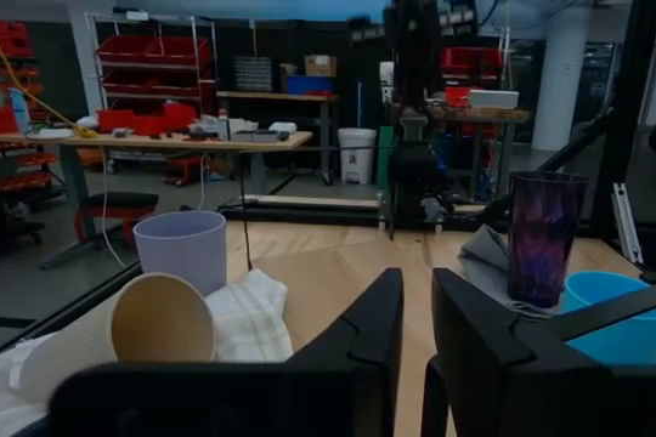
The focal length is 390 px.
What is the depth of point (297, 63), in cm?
480.8
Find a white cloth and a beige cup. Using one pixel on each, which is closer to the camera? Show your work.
White cloth: pixel (246, 305), depth ≈ 34.9 cm
Beige cup: pixel (148, 327), depth ≈ 28.8 cm
Depths: 28.8 < 34.9
Closer to the camera: beige cup
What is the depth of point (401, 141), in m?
0.707
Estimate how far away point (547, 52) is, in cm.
514.5
